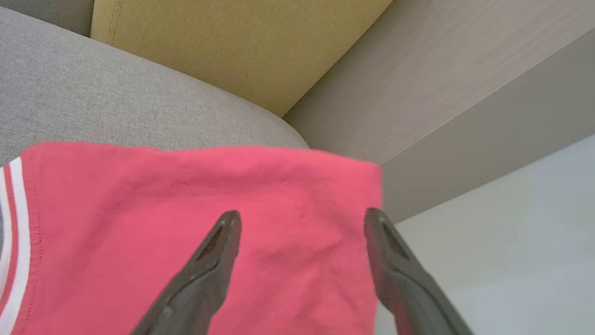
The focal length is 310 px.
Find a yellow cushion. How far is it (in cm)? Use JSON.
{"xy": [245, 14], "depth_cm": 35.0}
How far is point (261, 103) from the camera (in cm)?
48.5
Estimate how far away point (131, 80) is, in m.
0.280
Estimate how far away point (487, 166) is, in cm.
38.9
